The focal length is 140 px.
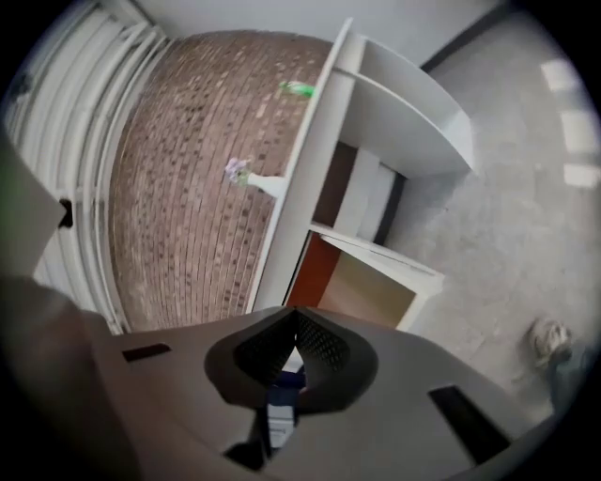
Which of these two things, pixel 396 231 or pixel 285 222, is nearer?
pixel 285 222

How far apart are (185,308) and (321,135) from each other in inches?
62.13

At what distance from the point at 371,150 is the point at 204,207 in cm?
109.0

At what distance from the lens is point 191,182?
0.786m

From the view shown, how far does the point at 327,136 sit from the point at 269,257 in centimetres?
34.3

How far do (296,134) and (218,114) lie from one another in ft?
1.843

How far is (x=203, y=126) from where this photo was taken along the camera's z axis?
70.4cm

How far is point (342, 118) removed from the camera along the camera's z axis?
0.309 m

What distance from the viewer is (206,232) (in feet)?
2.854

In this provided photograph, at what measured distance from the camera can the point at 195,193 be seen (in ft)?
2.639

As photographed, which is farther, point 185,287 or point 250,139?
point 185,287

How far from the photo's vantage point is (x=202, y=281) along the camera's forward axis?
3.122ft

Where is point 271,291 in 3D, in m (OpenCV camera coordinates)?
(-0.074, 0.150, 0.372)

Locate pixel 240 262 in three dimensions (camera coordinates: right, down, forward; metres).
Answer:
(-0.402, 0.176, 0.936)

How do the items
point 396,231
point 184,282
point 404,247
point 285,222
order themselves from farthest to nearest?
point 184,282 > point 396,231 > point 404,247 > point 285,222

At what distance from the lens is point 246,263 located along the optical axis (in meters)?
0.939

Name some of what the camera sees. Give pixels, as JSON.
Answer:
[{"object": "drawer", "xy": [361, 282]}]

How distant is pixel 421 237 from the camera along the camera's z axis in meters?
0.619
